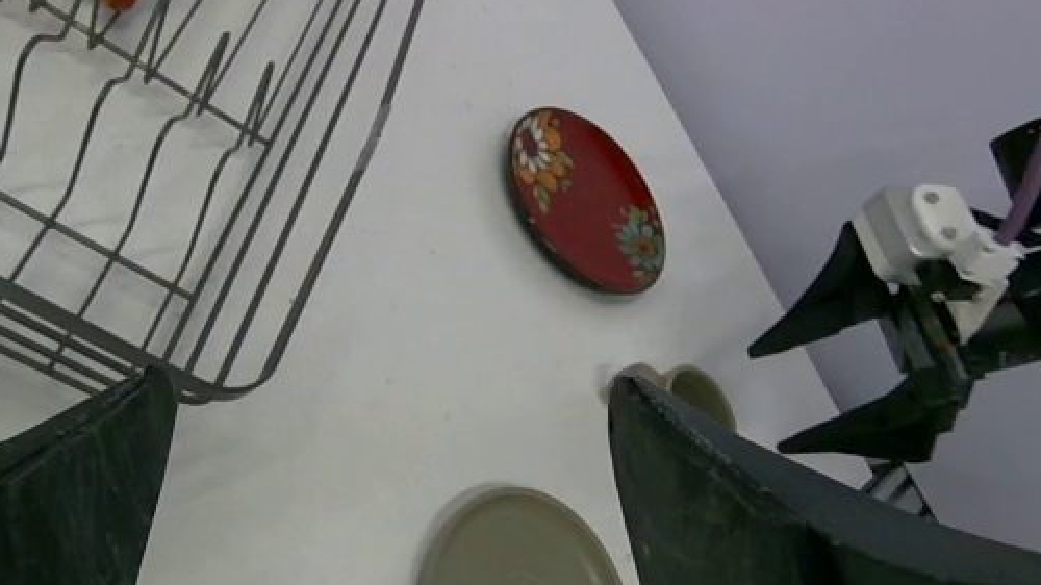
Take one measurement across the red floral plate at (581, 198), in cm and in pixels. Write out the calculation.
Real span ≈ 15.9 cm
Opposite edges: (522, 117), (645, 288)
Apparent span = √((645 - 522)² + (288 - 117)²) = 211 px
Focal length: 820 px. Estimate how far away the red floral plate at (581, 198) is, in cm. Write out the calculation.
Distance from the camera = focal length × real span / apparent span = 820 × 15.9 / 211 = 61.8 cm
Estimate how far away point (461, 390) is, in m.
0.486
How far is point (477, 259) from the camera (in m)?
0.541
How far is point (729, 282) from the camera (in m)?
0.722
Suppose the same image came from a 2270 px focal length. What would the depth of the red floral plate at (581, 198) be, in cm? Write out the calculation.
Distance from the camera = focal length × real span / apparent span = 2270 × 15.9 / 211 = 171.1 cm
